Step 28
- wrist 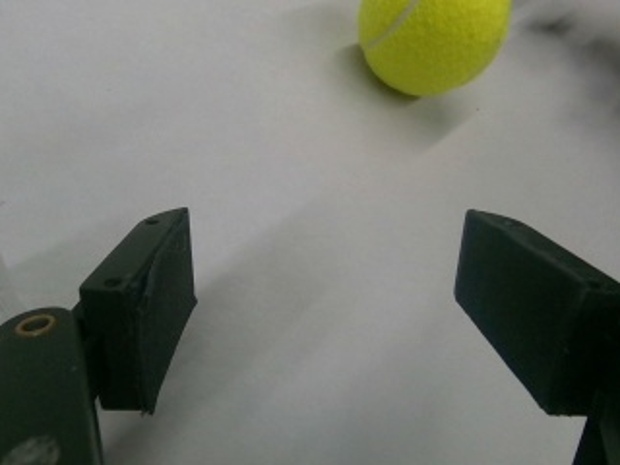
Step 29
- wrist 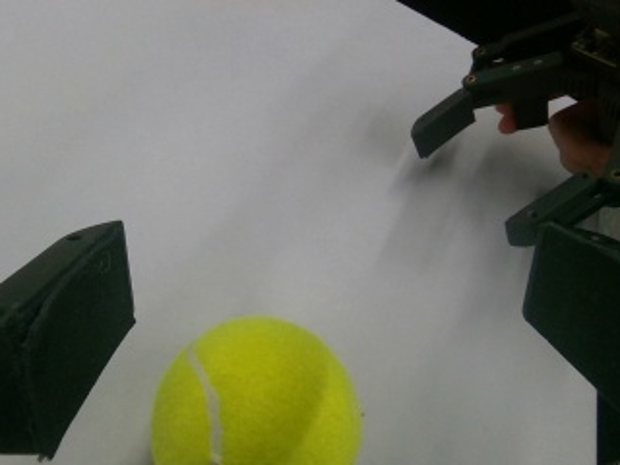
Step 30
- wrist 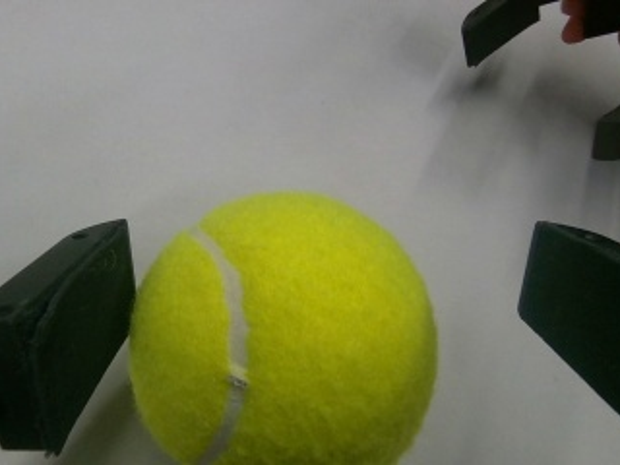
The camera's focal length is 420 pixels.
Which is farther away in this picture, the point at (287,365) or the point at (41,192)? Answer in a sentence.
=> Checking the point at (287,365) against the point at (41,192), the farther from the camera turns out to be the point at (41,192).
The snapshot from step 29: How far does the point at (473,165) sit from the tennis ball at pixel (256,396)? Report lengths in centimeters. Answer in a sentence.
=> The segment joining the tennis ball at pixel (256,396) and the point at (473,165) has a length of 24.8 cm.
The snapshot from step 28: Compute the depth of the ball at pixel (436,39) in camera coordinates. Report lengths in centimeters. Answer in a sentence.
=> The picture puts the ball at pixel (436,39) at a depth of 17.5 cm.
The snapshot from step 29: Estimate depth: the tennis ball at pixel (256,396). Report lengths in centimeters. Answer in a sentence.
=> The estimated depth of the tennis ball at pixel (256,396) from the camera is 11.1 cm.
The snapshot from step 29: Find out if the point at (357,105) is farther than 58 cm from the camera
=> Nope.
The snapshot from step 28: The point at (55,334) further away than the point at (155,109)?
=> Nope.
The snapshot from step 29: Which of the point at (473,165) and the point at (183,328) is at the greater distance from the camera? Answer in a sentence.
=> Of the two, the point at (473,165) and the point at (183,328), the farther is the point at (473,165).
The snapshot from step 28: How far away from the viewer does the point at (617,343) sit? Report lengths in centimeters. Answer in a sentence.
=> The picture puts the point at (617,343) at a depth of 7.1 cm.
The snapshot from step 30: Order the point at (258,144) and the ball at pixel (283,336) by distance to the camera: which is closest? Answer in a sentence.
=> Between the point at (258,144) and the ball at pixel (283,336), the one that comes first in depth is the ball at pixel (283,336).
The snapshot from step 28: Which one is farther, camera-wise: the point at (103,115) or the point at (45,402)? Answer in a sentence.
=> Of the point at (103,115) and the point at (45,402), the one with the larger depth is the point at (103,115).
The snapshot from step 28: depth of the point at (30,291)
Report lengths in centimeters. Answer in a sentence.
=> The point at (30,291) lies at roughly 11.0 cm from the camera.
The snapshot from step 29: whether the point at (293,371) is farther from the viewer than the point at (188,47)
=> Nope.
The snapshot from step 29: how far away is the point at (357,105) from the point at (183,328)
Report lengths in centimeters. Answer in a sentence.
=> The distance of the point at (183,328) from the point at (357,105) is about 19.8 cm.
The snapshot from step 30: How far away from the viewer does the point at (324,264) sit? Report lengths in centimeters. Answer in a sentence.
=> Measured from the camera, the point at (324,264) is 7.4 cm away.
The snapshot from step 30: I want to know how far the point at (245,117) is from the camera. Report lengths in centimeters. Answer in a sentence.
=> Measured from the camera, the point at (245,117) is 17.3 cm away.
